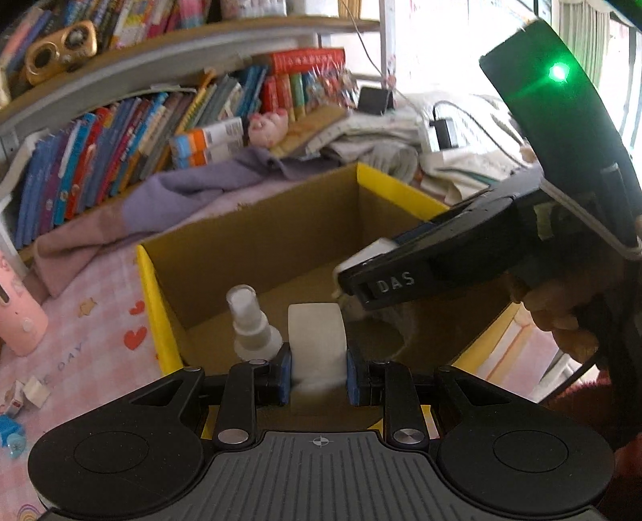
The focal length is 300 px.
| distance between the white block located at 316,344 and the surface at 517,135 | 169 centimeters |
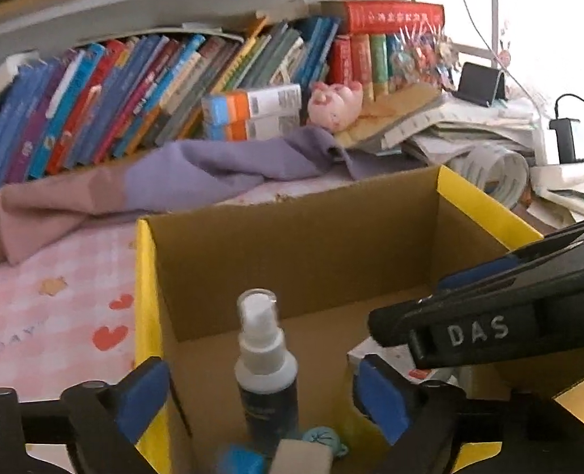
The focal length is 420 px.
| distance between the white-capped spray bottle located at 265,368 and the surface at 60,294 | 31 centimeters |
